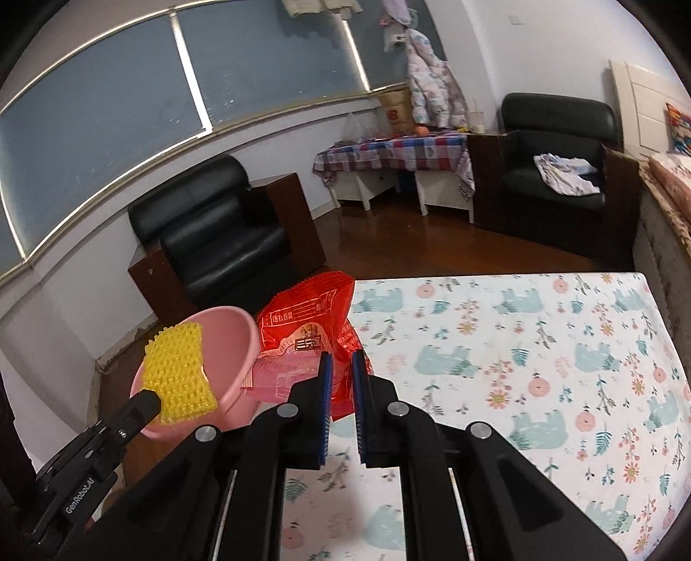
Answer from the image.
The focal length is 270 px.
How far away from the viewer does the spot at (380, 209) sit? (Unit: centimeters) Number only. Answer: 198.8
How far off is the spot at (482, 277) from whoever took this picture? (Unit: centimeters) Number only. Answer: 30.7
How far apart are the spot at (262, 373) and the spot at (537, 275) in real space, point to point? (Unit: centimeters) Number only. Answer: 33.6
